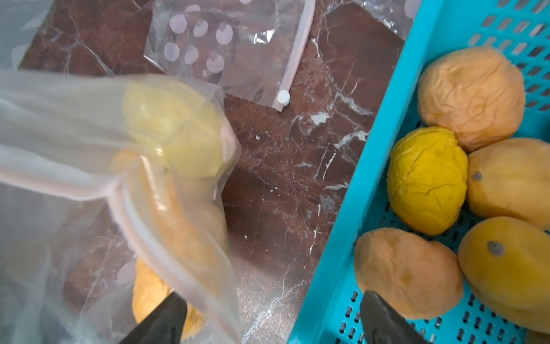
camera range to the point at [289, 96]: 260 mm
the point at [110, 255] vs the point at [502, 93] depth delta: 105 mm
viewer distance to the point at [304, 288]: 221 mm
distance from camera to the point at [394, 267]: 159 mm
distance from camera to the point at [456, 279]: 159 mm
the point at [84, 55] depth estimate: 355 mm
